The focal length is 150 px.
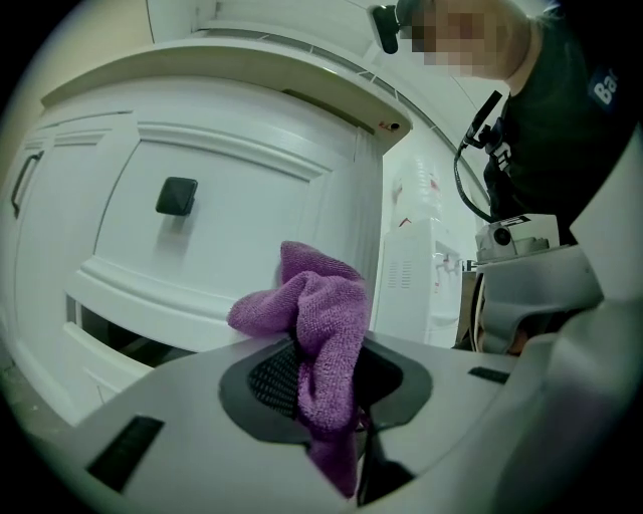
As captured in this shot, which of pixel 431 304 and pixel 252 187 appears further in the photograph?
pixel 431 304

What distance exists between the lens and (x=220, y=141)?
0.105m

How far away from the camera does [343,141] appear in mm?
176

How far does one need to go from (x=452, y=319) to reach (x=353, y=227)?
28.50 inches

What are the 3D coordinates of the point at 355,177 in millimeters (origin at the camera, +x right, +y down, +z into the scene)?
(39, -93, 164)

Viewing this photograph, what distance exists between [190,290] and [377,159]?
0.274m

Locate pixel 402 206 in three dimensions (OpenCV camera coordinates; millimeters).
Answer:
(443, -274, 754)

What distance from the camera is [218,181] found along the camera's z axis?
0.109 m

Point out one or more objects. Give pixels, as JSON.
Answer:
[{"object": "knob", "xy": [177, 196]}, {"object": "purple cloth", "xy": [311, 300]}]

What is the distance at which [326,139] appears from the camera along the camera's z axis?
0.541 ft

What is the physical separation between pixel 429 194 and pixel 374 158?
68.6cm

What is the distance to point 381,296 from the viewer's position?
2.320ft

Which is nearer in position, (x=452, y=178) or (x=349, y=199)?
(x=349, y=199)

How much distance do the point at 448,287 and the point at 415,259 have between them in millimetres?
201

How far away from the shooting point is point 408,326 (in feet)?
1.738

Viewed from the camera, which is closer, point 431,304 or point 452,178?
point 431,304

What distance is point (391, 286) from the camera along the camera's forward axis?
66.4cm

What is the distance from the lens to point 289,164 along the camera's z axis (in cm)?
13.3
